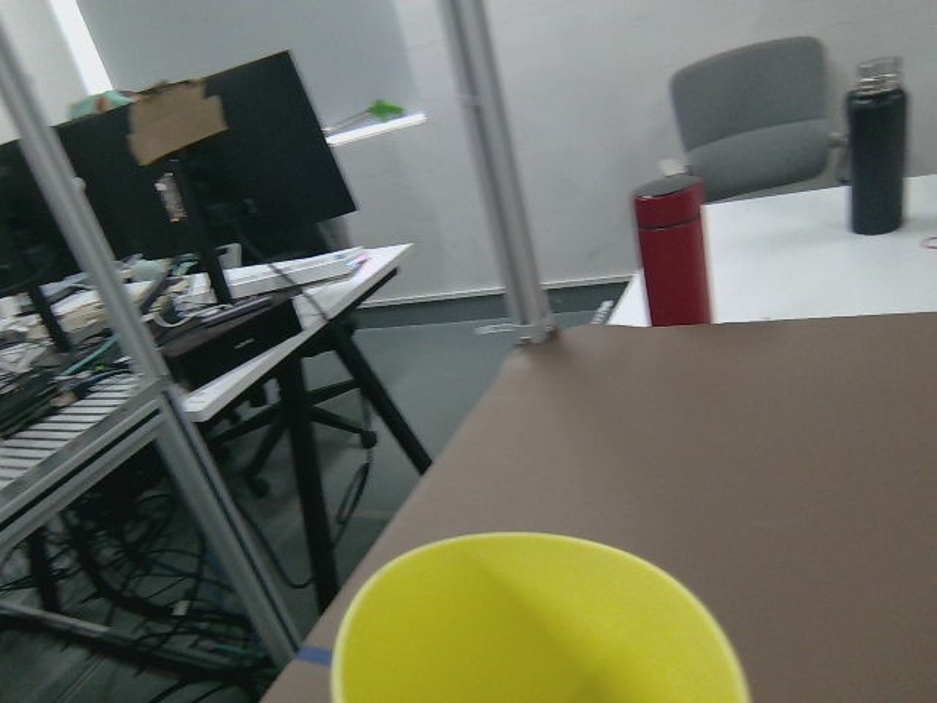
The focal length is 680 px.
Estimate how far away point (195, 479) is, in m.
1.03
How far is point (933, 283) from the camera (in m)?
0.78
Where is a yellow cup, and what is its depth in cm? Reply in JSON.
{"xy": [447, 643], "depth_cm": 20.9}
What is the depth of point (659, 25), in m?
2.15
